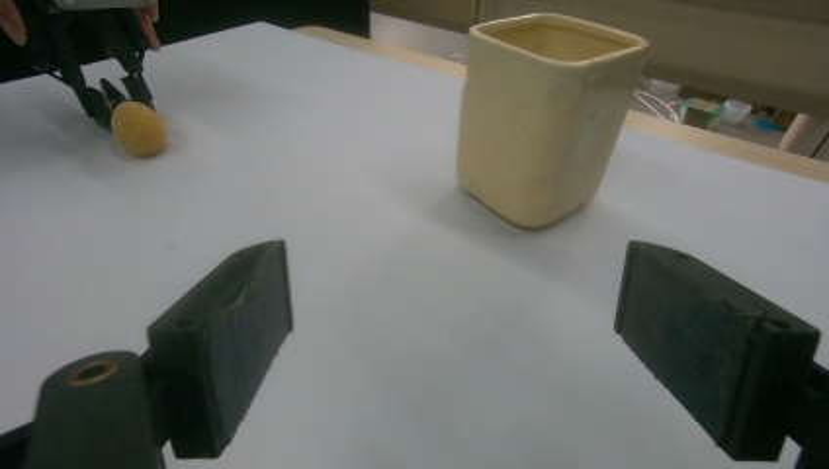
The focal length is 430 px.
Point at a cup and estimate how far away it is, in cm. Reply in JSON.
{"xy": [554, 67], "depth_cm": 20.8}
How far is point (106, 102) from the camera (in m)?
0.369
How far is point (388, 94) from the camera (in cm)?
44.2
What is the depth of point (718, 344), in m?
0.070
